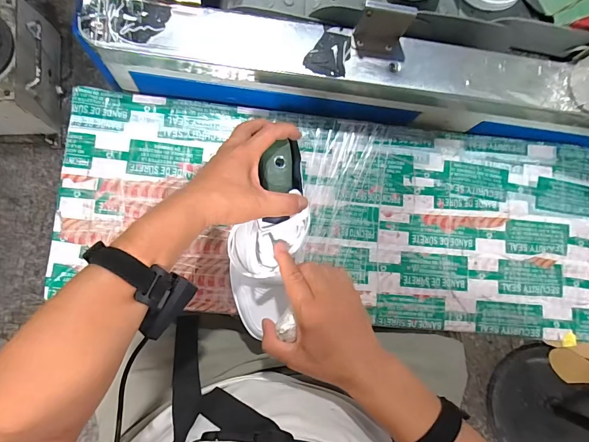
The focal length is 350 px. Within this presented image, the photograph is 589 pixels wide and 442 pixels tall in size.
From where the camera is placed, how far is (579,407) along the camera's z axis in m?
1.27

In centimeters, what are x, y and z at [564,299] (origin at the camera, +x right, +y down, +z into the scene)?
(42.5, 12.6, 57.9)

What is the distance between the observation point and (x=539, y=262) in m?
0.58

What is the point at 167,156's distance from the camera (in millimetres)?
525

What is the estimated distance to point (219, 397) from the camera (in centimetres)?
37.3

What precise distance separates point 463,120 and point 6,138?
4.531ft

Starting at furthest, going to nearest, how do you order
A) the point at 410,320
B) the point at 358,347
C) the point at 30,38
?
the point at 30,38, the point at 410,320, the point at 358,347

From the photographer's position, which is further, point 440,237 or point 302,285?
point 440,237

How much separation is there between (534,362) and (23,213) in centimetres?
184.6

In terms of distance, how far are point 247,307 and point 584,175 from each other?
59.3 centimetres

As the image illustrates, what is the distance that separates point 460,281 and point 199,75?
19.67 inches

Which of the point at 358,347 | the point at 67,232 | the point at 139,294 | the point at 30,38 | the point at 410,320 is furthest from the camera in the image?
the point at 30,38

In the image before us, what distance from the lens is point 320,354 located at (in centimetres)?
36.2

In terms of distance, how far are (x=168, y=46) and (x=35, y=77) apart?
2.481ft

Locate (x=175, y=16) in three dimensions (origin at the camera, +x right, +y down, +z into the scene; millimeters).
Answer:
(-159, -273, 473)

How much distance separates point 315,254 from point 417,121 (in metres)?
0.27

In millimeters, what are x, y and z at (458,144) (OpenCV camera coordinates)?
(263, -122, 591)

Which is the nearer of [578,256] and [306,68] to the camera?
[306,68]

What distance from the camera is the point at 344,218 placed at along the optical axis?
0.55 meters

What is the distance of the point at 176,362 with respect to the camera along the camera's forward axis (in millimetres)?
455

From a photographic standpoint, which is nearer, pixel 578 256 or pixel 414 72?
pixel 414 72

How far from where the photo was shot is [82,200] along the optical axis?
49.6cm

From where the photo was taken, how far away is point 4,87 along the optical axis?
3.017ft
